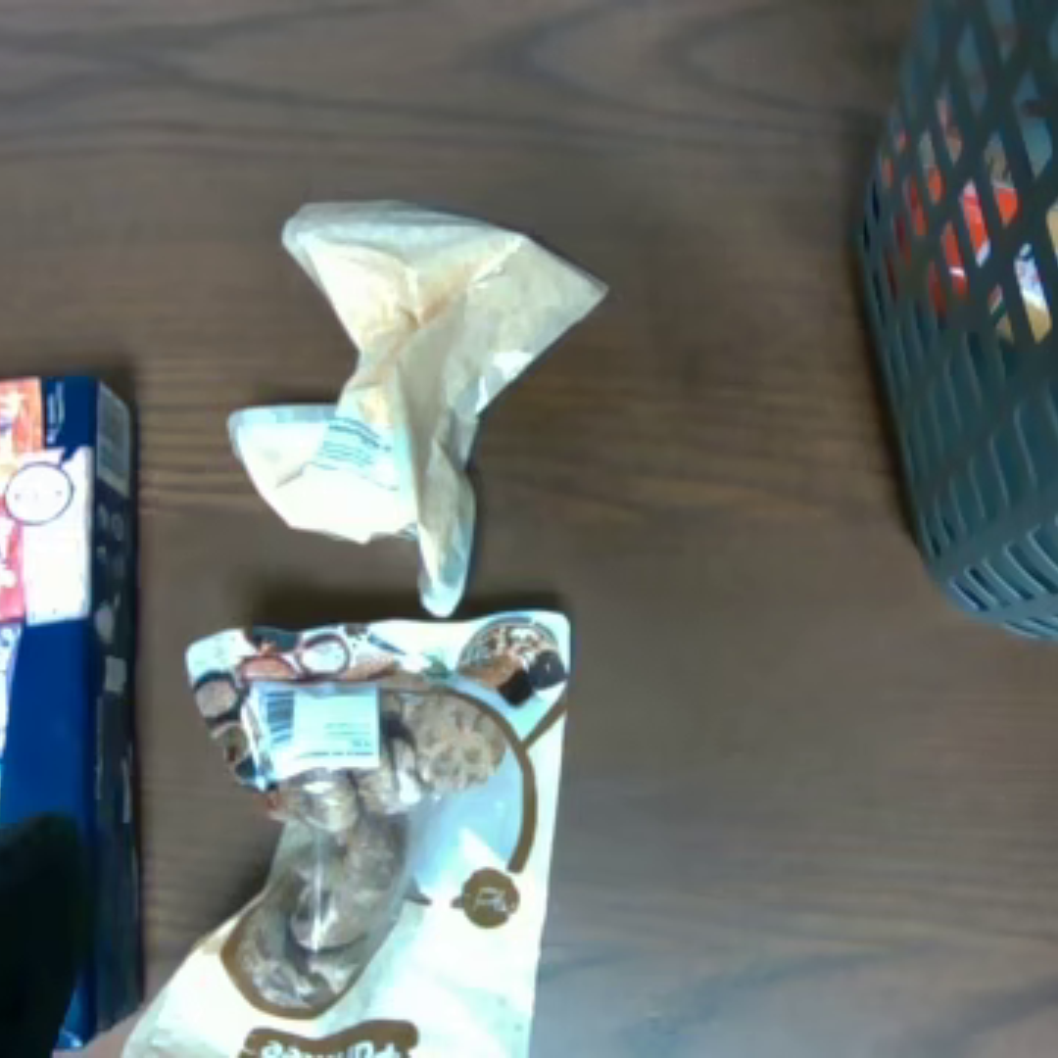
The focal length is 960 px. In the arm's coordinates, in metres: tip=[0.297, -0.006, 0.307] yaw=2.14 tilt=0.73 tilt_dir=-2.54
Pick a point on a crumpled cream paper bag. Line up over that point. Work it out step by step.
Crumpled cream paper bag: at (404, 371)
Where the gripper would land: (558, 817)
Gap right in the image ≈ -0.064 m
Gap up in the image ≈ 0.179 m
Image right, in the arm's axes = (cos(yaw), sin(yaw)) = (cos(2.14), sin(2.14)) = (-0.539, 0.842)
Image up, in the arm's axes = (-sin(yaw), cos(yaw)) = (-0.842, -0.539)
Move = gap right × image right + gap up × image up = -0.064 × (-0.539, 0.842) + 0.179 × (-0.842, -0.539) = (-0.116, -0.150) m
Goal = tip + move = (0.297, -0.006) + (-0.116, -0.150) = (0.181, -0.156) m
Distance to move = √((-0.116)² + (-0.150)²) = 0.190 m
Already lined up (within 0.02 m)? 0.190 ≥ 0.02, so no
